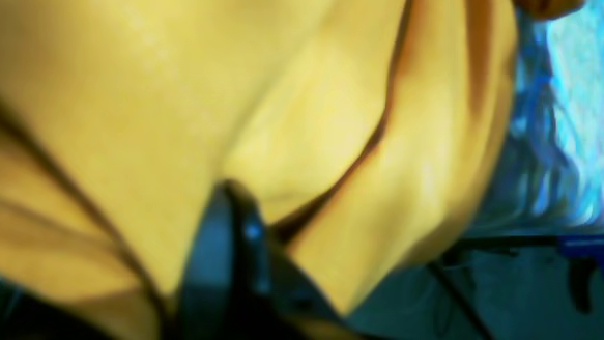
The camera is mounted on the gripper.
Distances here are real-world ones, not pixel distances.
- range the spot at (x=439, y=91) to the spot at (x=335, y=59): 4 cm
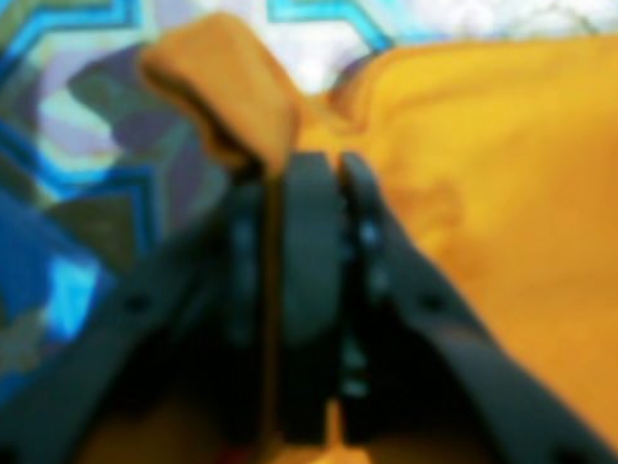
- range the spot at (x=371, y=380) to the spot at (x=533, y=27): 11 cm
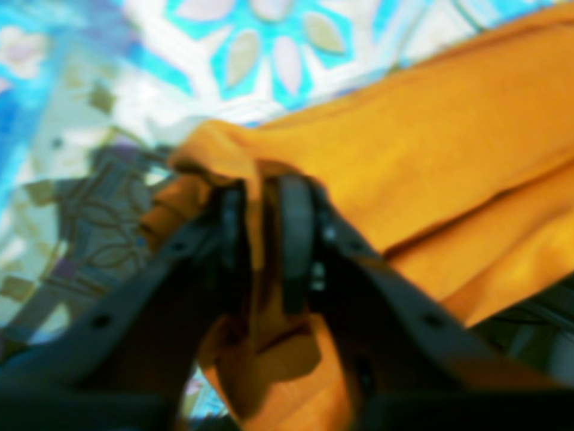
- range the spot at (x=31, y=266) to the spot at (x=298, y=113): 10 cm
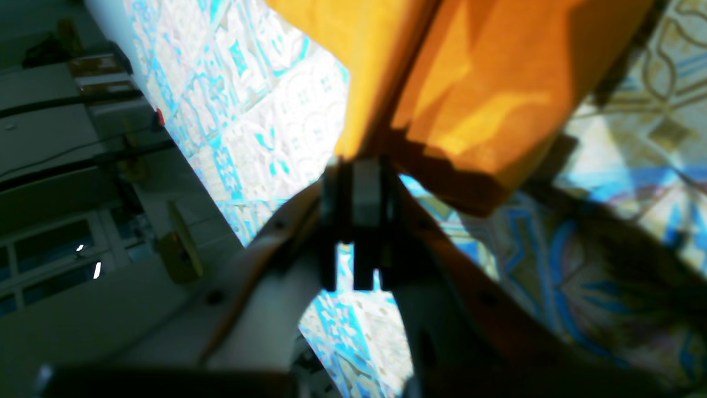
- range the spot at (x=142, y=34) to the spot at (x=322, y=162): 52 cm
